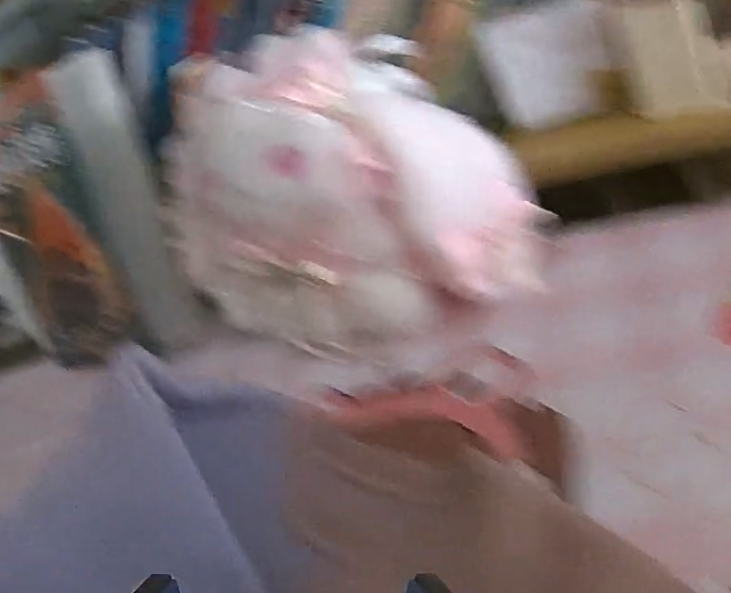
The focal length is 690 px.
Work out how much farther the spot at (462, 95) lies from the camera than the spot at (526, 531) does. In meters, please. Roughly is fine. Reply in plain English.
Close to 0.21m.

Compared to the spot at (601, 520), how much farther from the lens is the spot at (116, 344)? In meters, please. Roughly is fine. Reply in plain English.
by 0.27m

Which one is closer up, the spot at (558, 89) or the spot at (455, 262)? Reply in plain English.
The spot at (455, 262) sits closer.

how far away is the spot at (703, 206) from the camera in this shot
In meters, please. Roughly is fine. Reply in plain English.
Roughly 0.39m from the viewpoint.

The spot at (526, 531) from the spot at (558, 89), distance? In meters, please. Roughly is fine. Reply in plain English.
Around 0.30m.

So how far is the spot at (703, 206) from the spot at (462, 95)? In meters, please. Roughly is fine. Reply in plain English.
0.17m or so.

